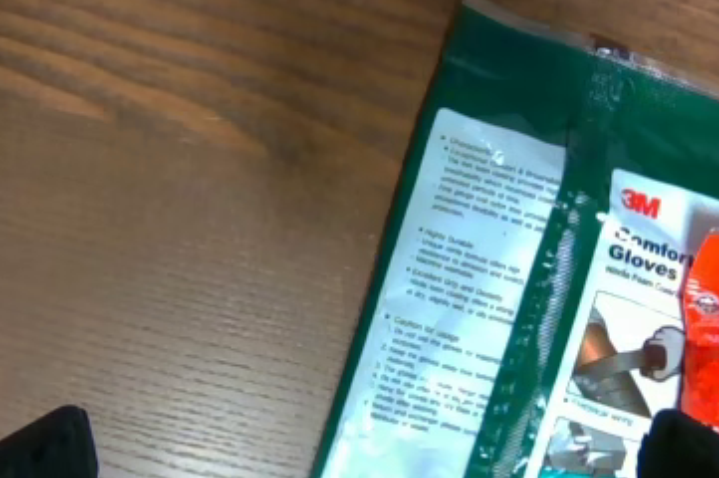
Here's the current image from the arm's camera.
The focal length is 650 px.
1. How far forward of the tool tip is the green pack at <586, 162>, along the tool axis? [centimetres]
15.8 centimetres
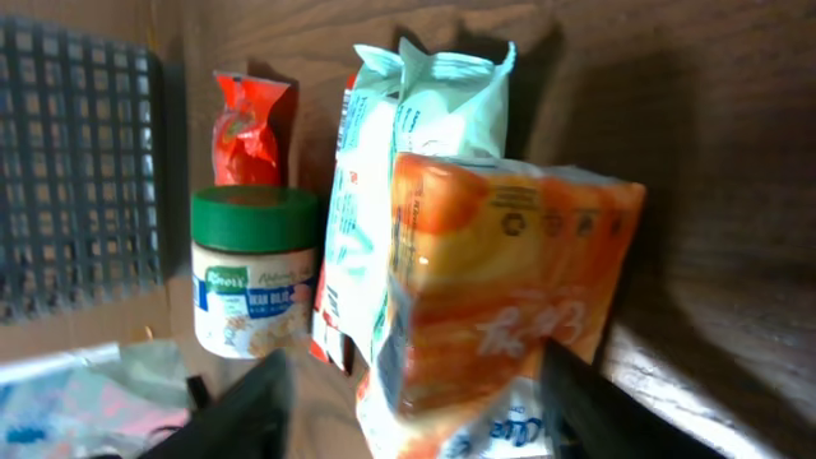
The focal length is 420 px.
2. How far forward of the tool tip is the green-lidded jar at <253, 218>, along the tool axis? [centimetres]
11.2 centimetres
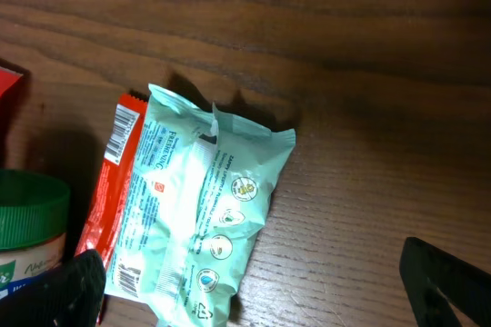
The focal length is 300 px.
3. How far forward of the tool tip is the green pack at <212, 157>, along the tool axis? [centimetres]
5.8 centimetres
